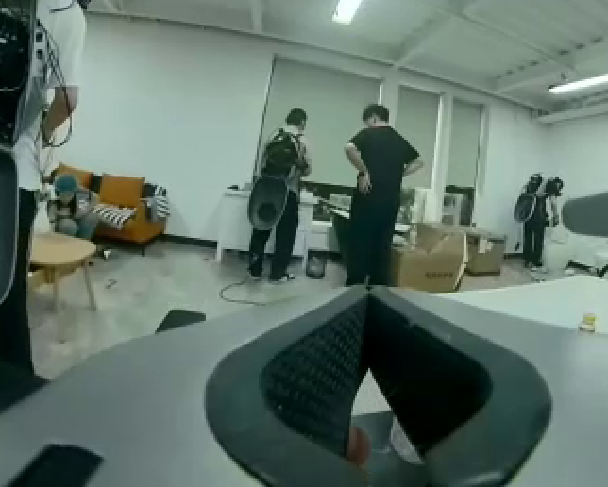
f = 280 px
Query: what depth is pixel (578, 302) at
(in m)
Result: About 1.10 metres.
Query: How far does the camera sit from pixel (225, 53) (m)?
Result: Close to 3.02 metres.
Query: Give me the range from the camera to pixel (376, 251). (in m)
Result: Pixel (376, 251) sits about 2.36 metres away.
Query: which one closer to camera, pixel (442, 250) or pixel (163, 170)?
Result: Pixel (442, 250).
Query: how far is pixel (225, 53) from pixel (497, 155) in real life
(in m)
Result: Roughly 4.34 metres.
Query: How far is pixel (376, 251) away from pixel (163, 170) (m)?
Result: 2.63 metres
